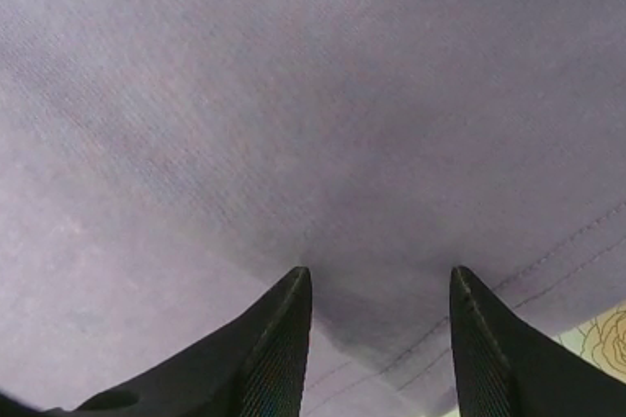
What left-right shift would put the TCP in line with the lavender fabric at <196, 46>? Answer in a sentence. For the fingers to line up with the lavender fabric at <196, 46>, the hand should shift 1.5 in left.
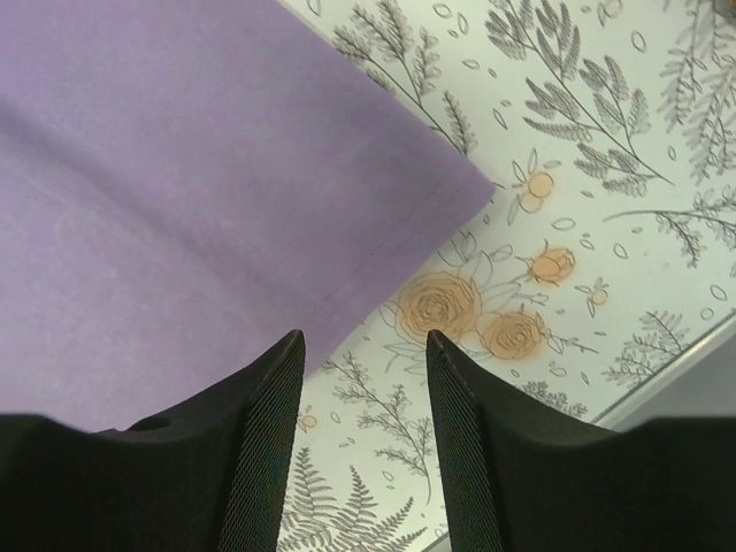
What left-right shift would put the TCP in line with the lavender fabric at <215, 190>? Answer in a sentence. For the fingers to line up with the lavender fabric at <215, 190>, the hand should shift 2.5 in left.
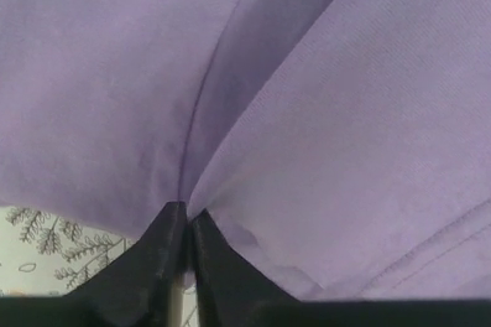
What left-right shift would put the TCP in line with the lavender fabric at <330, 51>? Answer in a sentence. For the fingers to line up with the lavender fabric at <330, 51>, the hand should shift 1.6 in right.
